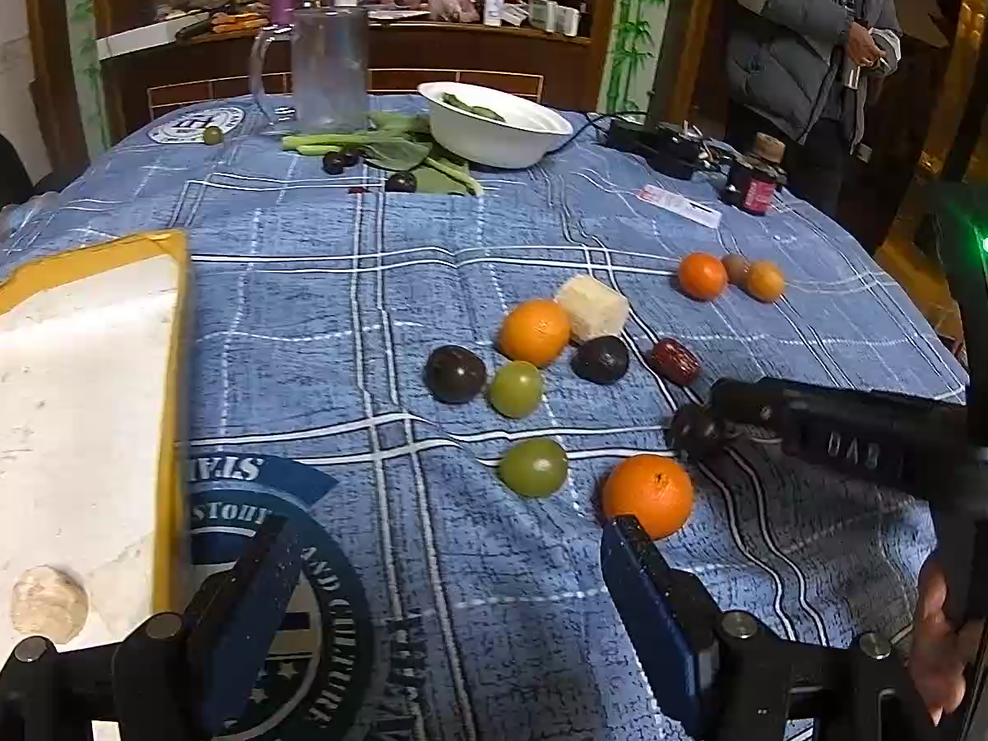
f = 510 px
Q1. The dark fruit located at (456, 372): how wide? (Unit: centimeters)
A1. 2.8

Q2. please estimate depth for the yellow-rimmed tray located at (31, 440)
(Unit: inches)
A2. 7.4

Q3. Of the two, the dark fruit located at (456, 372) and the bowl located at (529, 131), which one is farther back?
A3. bowl

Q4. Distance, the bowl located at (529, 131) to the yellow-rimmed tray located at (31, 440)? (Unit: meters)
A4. 0.418

